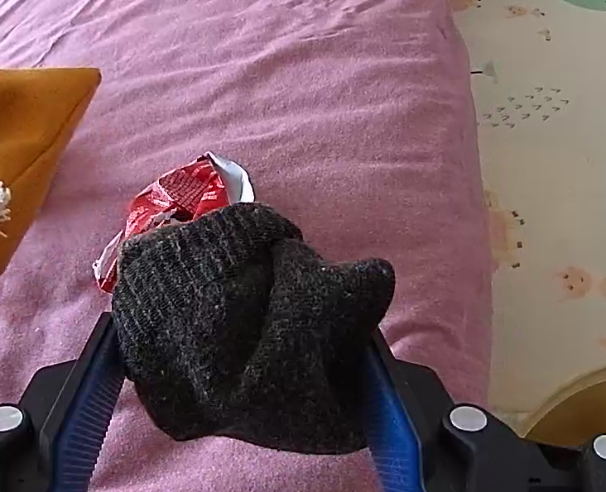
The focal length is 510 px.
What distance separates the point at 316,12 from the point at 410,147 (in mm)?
161

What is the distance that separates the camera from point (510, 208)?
32.78 inches

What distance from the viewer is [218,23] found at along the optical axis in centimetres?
39.2

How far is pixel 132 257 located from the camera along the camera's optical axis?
10.8 cm

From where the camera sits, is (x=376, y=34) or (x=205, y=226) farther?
(x=376, y=34)

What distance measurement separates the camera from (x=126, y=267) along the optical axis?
0.11 metres

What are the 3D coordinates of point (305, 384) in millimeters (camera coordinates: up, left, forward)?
(-26, -1, 94)

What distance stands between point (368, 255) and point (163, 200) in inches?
4.16

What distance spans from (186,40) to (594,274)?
27.62 inches

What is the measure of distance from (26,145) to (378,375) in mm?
141

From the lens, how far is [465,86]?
0.34 m

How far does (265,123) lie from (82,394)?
0.25 meters

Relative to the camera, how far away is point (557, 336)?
69.5cm

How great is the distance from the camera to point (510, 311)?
73.6cm

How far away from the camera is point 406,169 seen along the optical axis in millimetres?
274

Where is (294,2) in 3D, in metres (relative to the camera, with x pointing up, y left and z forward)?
(0.201, 0.003, 0.389)

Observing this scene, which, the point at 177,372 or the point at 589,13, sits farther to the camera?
the point at 589,13

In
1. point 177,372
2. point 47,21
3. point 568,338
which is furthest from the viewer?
point 568,338

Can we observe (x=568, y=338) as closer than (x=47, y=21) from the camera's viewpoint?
No

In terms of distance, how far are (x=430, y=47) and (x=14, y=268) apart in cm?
31.8

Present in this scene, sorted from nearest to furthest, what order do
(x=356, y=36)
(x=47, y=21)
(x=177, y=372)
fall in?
(x=177, y=372)
(x=356, y=36)
(x=47, y=21)

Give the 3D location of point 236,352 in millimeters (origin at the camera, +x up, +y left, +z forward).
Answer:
(-20, 12, 94)

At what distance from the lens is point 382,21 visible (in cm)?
35.0
